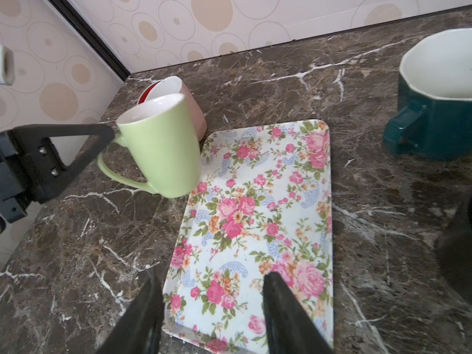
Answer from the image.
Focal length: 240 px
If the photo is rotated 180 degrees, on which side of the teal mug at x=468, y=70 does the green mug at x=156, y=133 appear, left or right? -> right
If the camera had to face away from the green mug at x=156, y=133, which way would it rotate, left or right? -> right
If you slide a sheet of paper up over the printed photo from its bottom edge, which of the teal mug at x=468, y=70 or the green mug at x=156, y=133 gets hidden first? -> the green mug
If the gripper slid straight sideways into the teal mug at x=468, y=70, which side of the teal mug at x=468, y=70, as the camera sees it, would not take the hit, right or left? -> right
